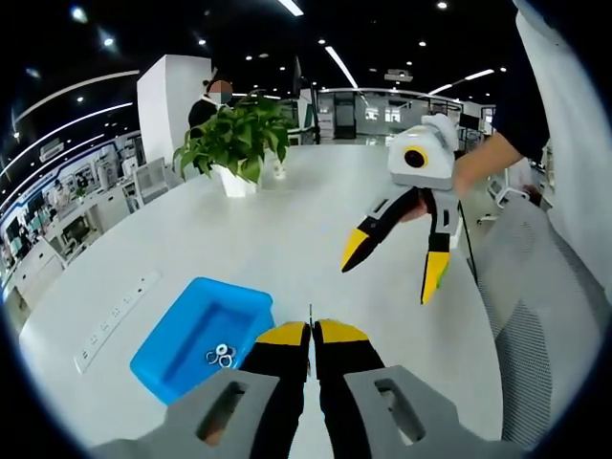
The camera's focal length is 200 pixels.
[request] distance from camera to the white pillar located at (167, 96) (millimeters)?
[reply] 1856 mm
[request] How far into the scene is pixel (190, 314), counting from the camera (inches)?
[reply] 8.6 in
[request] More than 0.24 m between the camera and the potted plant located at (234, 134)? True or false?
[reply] true
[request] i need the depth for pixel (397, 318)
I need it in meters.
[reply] 0.225 m
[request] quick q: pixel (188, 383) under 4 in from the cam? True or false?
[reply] false
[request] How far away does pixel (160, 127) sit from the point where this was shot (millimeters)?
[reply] 2109 mm
